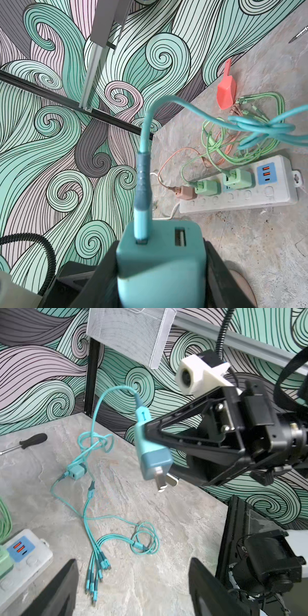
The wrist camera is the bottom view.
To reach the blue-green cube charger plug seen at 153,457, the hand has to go right.
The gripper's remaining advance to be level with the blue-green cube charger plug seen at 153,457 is 7.8 cm.
